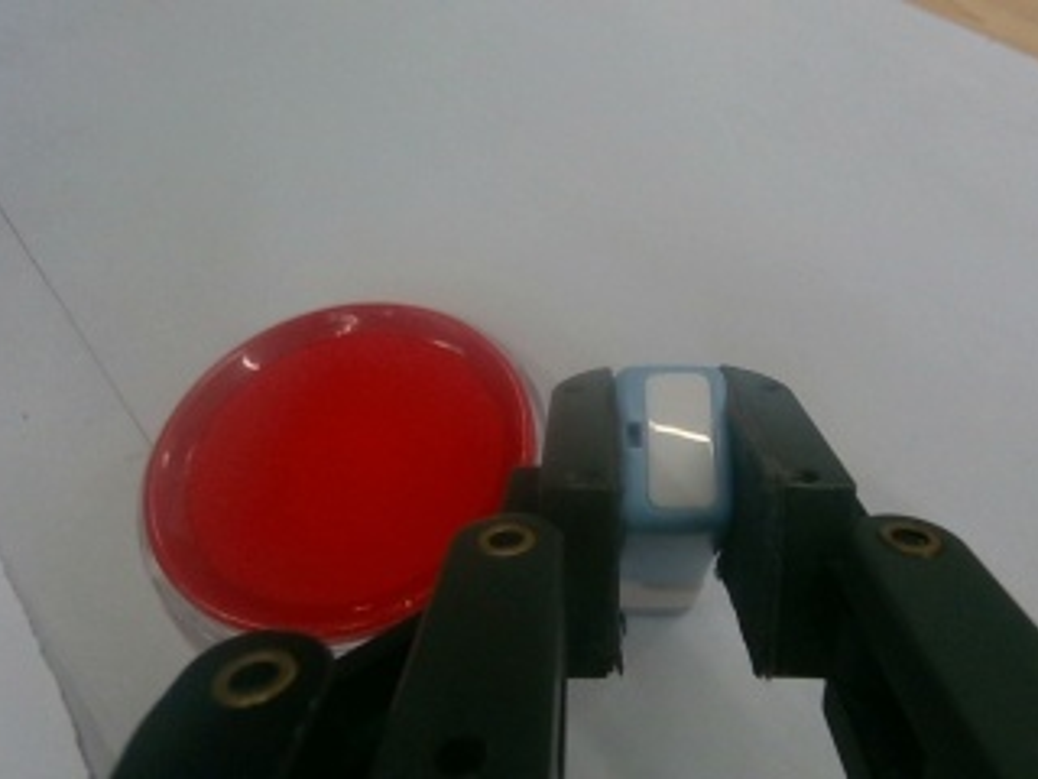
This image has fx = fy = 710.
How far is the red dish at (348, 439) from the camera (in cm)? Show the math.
Physical size ~ 7.4 cm
Opposite edges: (214, 617), (445, 316)
Size in pixels = sqrt((445 - 214)**2 + (617 - 316)**2) = 379 px
Distance from the camera = focal length * physical size / size in pixels = 710 * 7.4 / 379 = 13.9 cm
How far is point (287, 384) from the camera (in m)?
0.151
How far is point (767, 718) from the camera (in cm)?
12.6
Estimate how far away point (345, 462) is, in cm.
14.1
